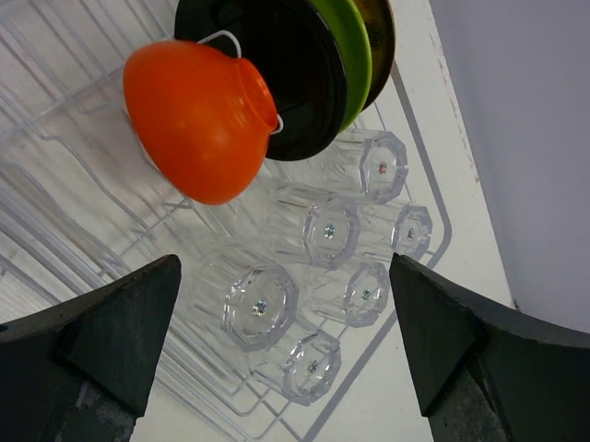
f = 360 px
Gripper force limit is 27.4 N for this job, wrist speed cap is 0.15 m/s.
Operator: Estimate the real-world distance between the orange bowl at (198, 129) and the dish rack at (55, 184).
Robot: 14.4 cm
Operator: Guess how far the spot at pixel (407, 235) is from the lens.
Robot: 36.8 cm
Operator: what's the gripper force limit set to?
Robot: The gripper force limit is 27.4 N.
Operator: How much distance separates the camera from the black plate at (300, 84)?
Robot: 26.1 cm
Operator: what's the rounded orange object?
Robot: a bowl or cup
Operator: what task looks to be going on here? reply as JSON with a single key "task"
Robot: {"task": "loading or unloading dishes in a rack"}
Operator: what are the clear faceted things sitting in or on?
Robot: They are in a white wire rack.
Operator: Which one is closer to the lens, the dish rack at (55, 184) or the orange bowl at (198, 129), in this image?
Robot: the orange bowl
